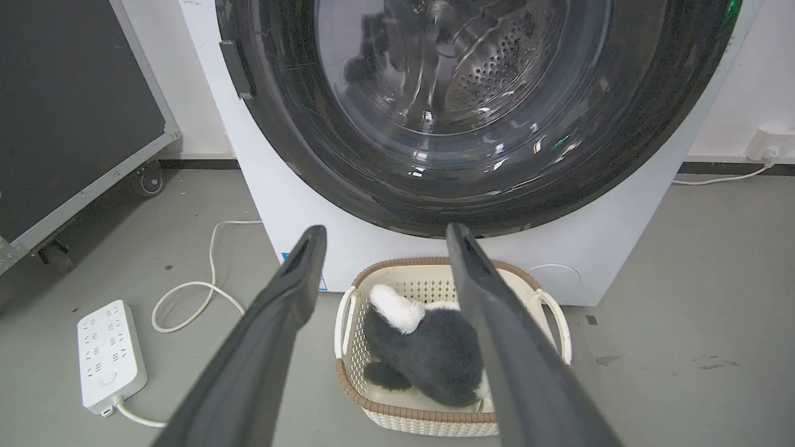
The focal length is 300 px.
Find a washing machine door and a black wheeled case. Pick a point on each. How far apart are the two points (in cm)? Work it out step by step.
Washing machine door: at (310, 156), depth ≈ 38.4 cm
Black wheeled case: at (63, 93), depth ≈ 69.4 cm
Gap in the image plane ≈ 74.1 cm
Depth gap = 69.4 − 38.4 = 31.0 cm
Total distance = √(gap in the image plane² + depth gap²) = √(74.1² + 31.0²) = 80.3 cm
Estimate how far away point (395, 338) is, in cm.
46.1
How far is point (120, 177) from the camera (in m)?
0.86
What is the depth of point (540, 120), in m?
0.37
